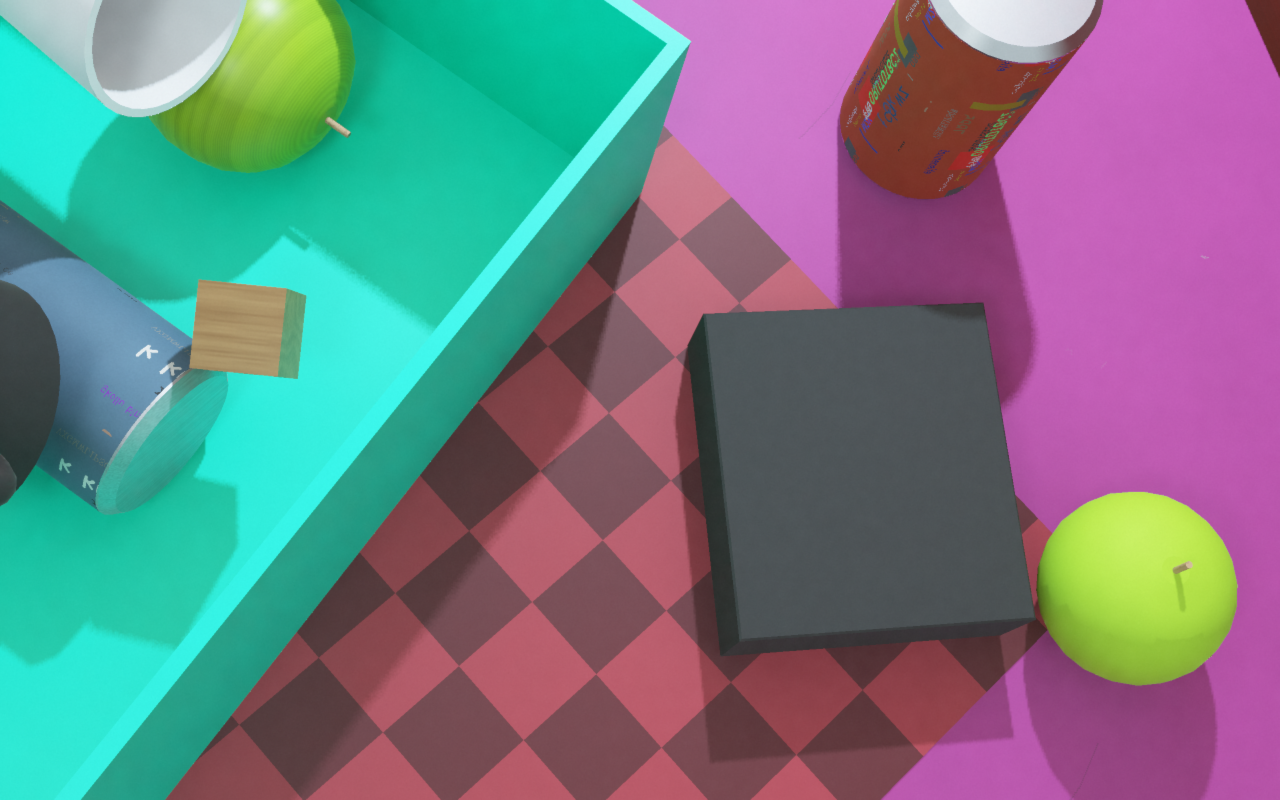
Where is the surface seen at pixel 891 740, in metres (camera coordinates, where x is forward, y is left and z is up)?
(0.588, -0.094, -0.127)

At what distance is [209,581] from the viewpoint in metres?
0.568

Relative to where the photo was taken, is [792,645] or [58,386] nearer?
[58,386]

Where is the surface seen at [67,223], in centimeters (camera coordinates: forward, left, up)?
(60.1, 21.7, 6.7)

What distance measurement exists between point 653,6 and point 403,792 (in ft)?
1.102

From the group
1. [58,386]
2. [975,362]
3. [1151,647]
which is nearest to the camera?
[58,386]

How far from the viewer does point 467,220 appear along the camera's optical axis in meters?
0.623

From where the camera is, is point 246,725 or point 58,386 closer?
point 58,386

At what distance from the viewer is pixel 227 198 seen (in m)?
0.612

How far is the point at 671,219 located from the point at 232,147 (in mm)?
175

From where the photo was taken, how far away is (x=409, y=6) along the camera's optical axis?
2.024ft

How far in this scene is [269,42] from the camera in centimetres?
55.0

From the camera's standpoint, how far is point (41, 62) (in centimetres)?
61.9

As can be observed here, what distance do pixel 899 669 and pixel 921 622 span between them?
40mm

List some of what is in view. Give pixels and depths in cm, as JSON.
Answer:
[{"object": "box", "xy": [855, 478], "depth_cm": 57.7}, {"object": "cube", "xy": [248, 329], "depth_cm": 51.3}]

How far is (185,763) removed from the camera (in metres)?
0.538

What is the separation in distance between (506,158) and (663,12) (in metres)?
0.098

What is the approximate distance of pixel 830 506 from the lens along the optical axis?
57.2 centimetres
